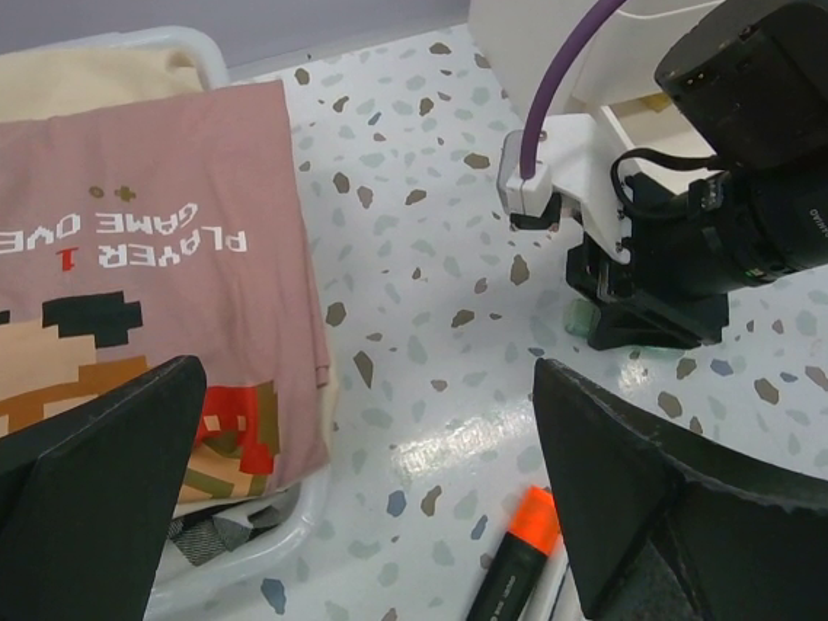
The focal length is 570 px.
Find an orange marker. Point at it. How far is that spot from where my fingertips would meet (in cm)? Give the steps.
Where the fingertips would meet: at (366, 370), depth ≈ 14.8 cm
Orange marker: at (531, 537), depth ≈ 33.6 cm
Ahead = object depth - fingertip depth = 33.6 - 14.8 = 18.8 cm
Right of the fingertips ≈ 8.8 cm
Down from the fingertips ≈ 13.1 cm
Straight-line distance = √(ahead² + right² + down²) = √(18.8² + 8.8² + 13.1²) = 24.5 cm
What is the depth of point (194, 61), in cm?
37.0
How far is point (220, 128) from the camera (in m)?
0.334
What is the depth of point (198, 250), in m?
0.288
